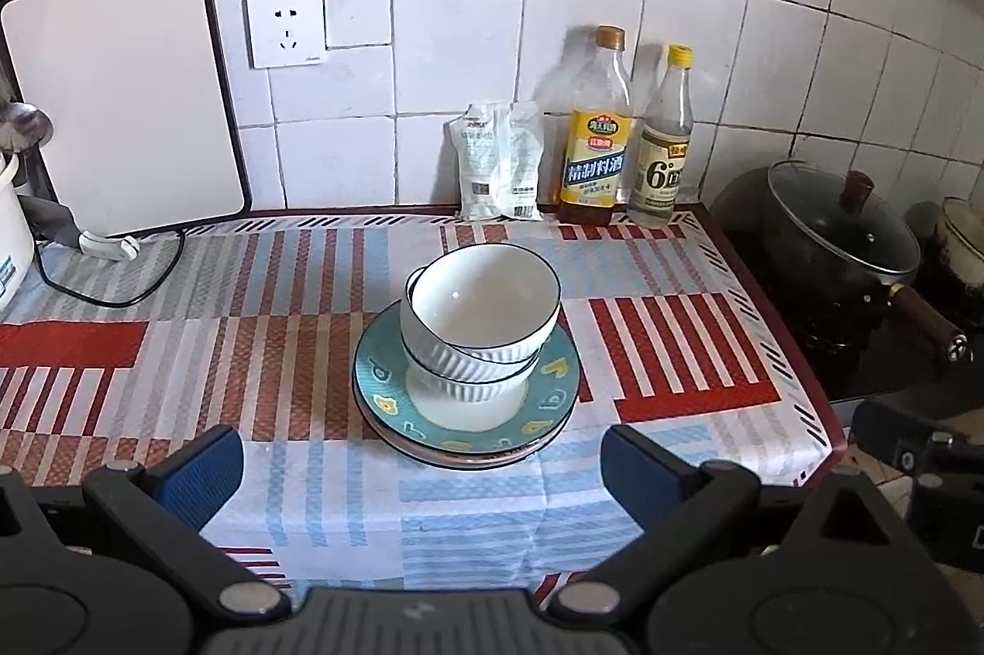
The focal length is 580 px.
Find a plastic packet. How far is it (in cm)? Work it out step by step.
Pixel: (476, 141)
Opposite edges: (475, 220), (477, 103)
Span in pixels = sqrt((477 - 475)^2 + (220 - 103)^2) = 117 px
Actual span ≈ 14.9 cm
Distance from the camera = focal length * actual span / span in pixels = 580 * 14.9 / 117 = 73.9 cm
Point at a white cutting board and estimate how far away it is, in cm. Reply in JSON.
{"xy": [114, 50], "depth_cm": 54.7}
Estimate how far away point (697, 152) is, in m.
0.732
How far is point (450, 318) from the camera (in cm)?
45.9
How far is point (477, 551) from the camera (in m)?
0.479
